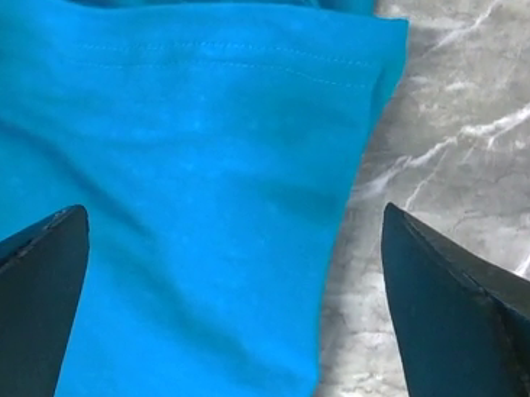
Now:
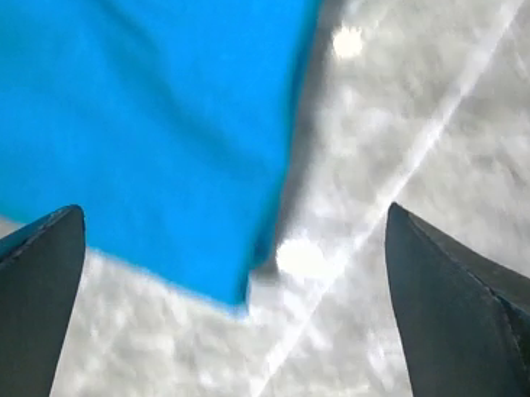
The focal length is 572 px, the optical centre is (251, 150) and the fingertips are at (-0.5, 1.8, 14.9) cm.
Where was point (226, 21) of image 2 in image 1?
[236, 216]
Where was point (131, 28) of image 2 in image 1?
[119, 213]
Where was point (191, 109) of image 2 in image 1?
[199, 307]
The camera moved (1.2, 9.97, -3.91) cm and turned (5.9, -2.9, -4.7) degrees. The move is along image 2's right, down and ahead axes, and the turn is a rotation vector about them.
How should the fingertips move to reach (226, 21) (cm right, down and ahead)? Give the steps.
Match in image 1: (236, 216)
Lens distortion: small
With the camera's turn undone = (236, 216) rotated by (-5.9, 2.9, 4.7) degrees = (257, 276)
Disparity in y = 276 - 21 = 255 px
Pixels from centre = 276 - 150 = 126 px
Depth = (focal length * move down - pixels from centre * move ahead) / disparity = (572 * 9.97 - 126 * (-3.91)) / 255 = (5702.84 - (-492.66)) / 255 = 6195.5 / 255 = 24.3 cm
Right of the camera = (x - centre x) * depth / focal length = (226 - 251) * 24.3 / 572 = -1.1 cm
Down from the camera = (y - centre y) * depth / focal length = (21 - 150) * 24.3 / 572 = -5.5 cm
From the fingertips = (right, down, depth) - fingertips = (-1.1, -5.5, 24.3) - (-0.5, 1.8, 14.9) = (-0.6, -7.3, 9.4) cm
Between the fingers? no
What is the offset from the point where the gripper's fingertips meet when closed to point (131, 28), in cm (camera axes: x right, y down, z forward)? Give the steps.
Match in image 1: (119, 213)
Lens distortion: small
With the camera's turn undone = (119, 213) rotated by (-5.9, 2.9, 4.7) degrees = (140, 262)
Disparity in y = 262 - 28 = 234 px
Pixels from centre = 262 - 150 = 112 px
Depth = (focal length * move down - pixels from centre * move ahead) / disparity = (572 * 9.97 - 112 * (-3.91)) / 234 = (5702.84 - (-437.92)) / 234 = 6140.76 / 234 = 26.2 cm
Right of the camera = (x - centre x) * depth / focal length = (131 - 251) * 26.2 / 572 = -5.5 cm
Down from the camera = (y - centre y) * depth / focal length = (28 - 150) * 26.2 / 572 = -5.6 cm
From the fingertips = (right, down, depth) - fingertips = (-5.5, -5.6, 26.2) - (-0.5, 1.8, 14.9) = (-5.0, -7.4, 11.3) cm
Between the fingers? no
